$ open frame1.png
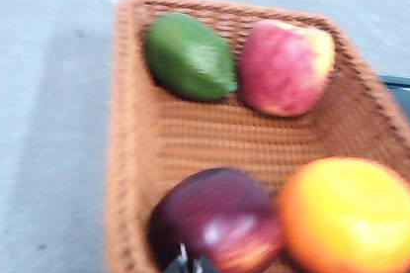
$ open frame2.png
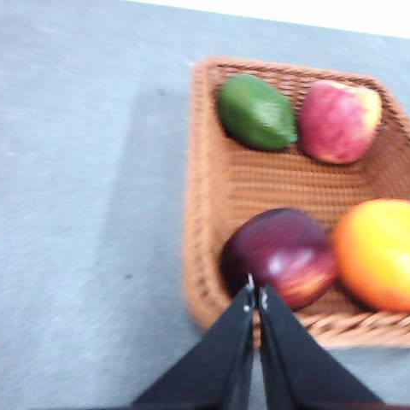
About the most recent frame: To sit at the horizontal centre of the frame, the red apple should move left.
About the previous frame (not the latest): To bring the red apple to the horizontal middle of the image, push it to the left.
